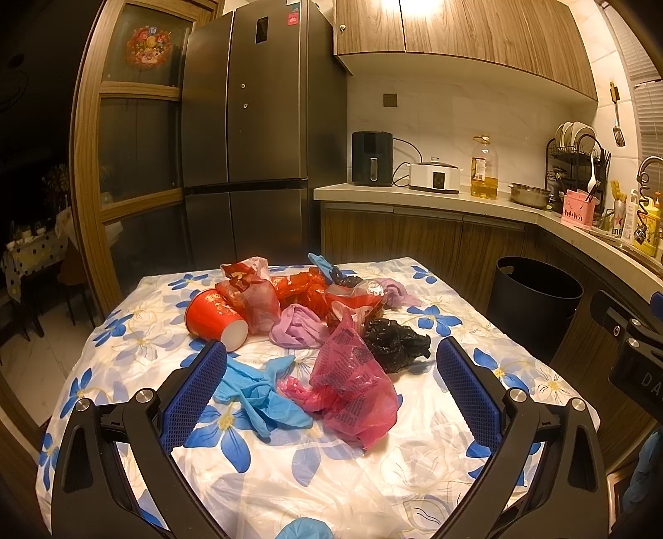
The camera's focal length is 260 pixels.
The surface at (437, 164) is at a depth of 1085 millimetres.
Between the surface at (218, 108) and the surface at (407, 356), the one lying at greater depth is the surface at (218, 108).
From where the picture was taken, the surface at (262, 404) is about 229 millimetres away.
